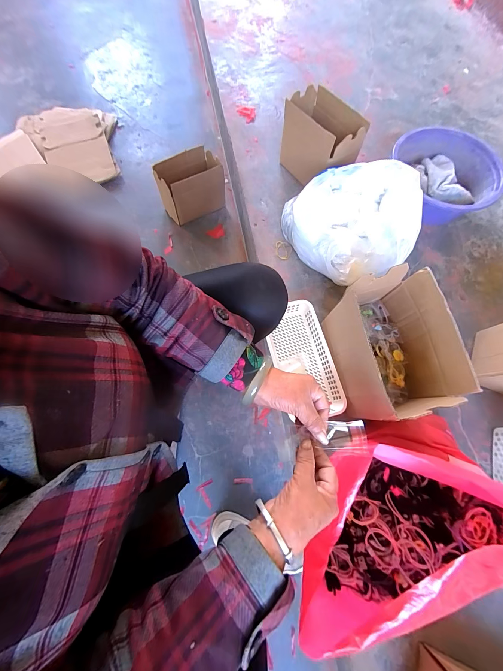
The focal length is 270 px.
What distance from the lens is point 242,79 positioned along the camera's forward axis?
3.123 feet

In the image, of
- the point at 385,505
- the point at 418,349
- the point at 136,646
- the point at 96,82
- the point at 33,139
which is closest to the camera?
the point at 136,646

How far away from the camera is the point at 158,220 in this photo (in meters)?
1.01

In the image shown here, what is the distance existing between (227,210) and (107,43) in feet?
4.33

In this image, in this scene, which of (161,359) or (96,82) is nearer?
(161,359)

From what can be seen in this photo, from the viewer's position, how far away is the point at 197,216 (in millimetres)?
967

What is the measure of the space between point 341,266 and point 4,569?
624 millimetres

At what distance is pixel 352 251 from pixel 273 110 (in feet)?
2.27

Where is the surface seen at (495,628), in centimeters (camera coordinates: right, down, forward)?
(44.4, 53.1, 54.2)

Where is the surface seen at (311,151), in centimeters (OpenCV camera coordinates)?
(16.5, -51.3, 70.7)

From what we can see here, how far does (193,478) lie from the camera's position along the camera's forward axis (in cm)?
74.5

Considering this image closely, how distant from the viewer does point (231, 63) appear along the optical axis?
3.242 feet

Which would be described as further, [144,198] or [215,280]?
[144,198]

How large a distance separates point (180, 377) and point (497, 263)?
89.9cm

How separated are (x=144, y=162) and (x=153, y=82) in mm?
577

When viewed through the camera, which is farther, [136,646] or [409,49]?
[409,49]

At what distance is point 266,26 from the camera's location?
3.311ft

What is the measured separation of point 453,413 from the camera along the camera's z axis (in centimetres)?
63.3

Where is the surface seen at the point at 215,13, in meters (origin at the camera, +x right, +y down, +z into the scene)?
(-0.165, -1.433, 1.075)

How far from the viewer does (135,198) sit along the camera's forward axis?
1.03 meters

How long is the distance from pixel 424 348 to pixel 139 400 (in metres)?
0.52

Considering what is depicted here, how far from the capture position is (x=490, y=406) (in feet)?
2.10

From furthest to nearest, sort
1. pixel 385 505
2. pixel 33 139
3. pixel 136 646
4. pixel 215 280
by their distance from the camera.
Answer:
pixel 33 139, pixel 385 505, pixel 215 280, pixel 136 646
